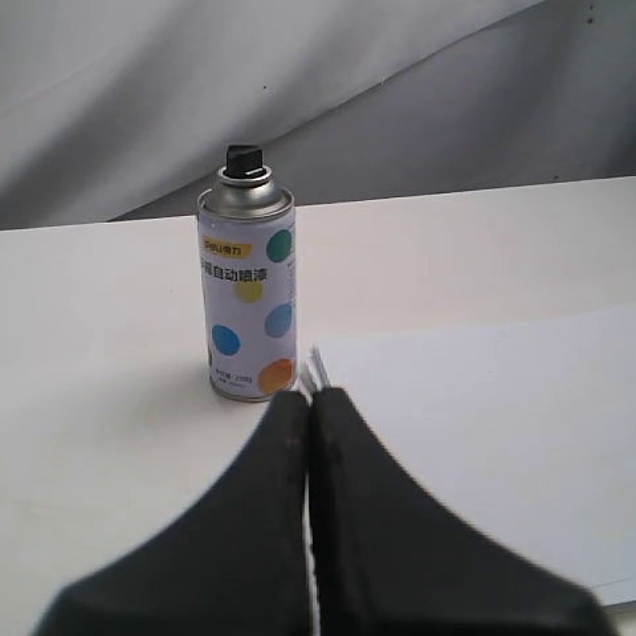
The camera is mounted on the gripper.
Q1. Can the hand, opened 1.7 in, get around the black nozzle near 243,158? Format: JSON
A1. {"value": true}

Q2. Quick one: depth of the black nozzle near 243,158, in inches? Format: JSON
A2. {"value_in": 14.5}

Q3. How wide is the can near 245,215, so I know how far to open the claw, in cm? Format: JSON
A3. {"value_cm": 5.6}

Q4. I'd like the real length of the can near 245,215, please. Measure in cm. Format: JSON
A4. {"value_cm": 16.2}

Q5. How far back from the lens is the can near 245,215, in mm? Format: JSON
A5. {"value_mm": 365}

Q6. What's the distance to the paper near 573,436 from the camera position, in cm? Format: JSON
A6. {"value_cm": 38.9}

